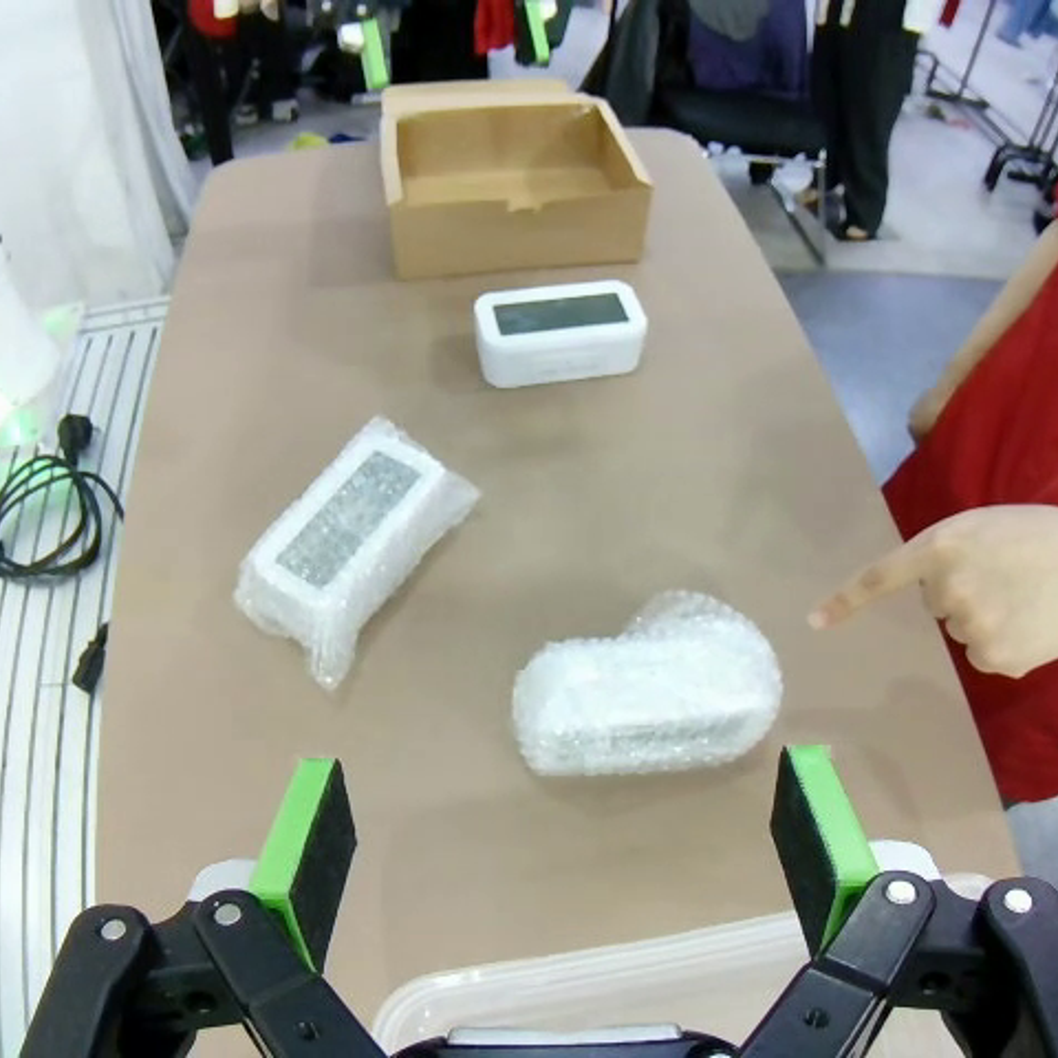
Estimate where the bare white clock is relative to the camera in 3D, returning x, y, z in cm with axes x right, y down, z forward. (0.9, -16.9, 62.7)
